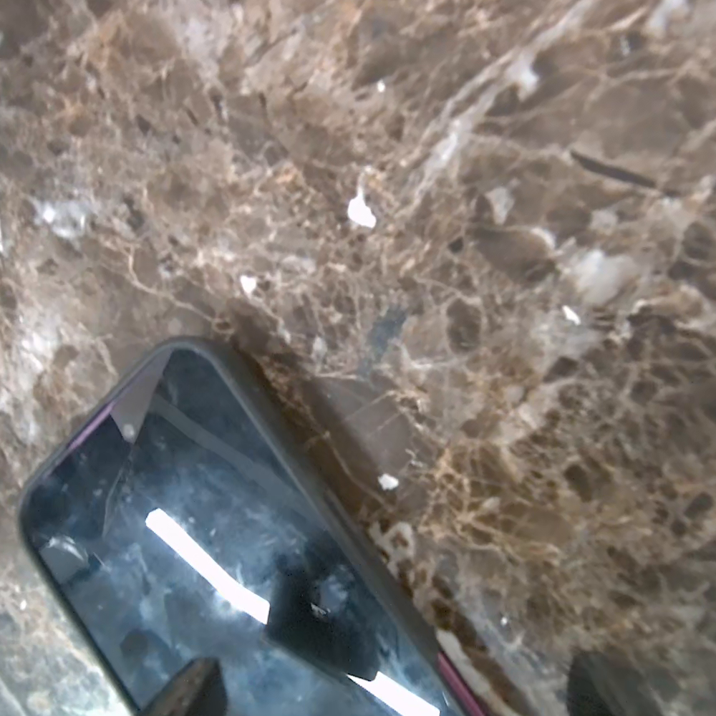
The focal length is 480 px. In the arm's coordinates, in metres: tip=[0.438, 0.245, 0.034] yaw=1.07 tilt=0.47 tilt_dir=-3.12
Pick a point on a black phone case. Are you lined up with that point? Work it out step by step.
Black phone case: pixel (246, 384)
Going straight down, the gripper lands at: (401, 657)
Offset right in the image ~ -0.035 m
Offset up in the image ~ 0.054 m
Image right, in the arm's axes = (cos(yaw), sin(yaw)) = (cos(1.07), sin(1.07)) = (0.480, 0.877)
Image up, in the arm's axes = (-sin(yaw), cos(yaw)) = (-0.877, 0.480)
Move = offset right * image right + offset up * image up = -0.035 * (0.480, 0.877) + 0.054 * (-0.877, 0.480) = (-0.064, -0.005) m
New position = tip + move = (0.438, 0.245) + (-0.064, -0.005) = (0.374, 0.240) m
Length of the move = sqrt((-0.064)**2 + (-0.005)**2) = 0.064 m
Lined up (within 0.02 m)? 0.064 >= 0.02, so no
